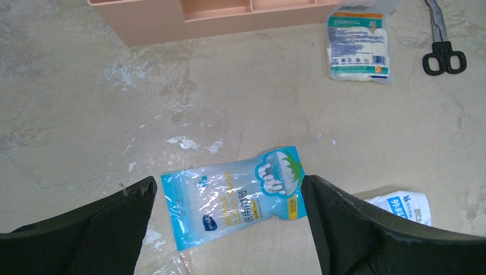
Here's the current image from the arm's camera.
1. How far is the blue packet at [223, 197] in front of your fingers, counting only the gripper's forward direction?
About 6.8 centimeters, forward only.
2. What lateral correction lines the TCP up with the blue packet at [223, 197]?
My estimate is 2.0 centimeters to the left.
